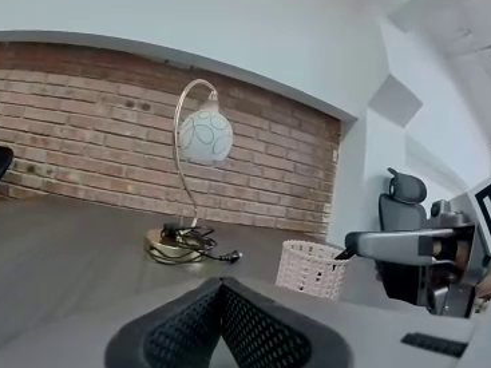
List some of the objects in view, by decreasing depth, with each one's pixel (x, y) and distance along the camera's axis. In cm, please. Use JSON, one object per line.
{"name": "table lamp", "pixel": [206, 135], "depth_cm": 43.7}
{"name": "white woven basket", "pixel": [307, 266], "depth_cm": 20.8}

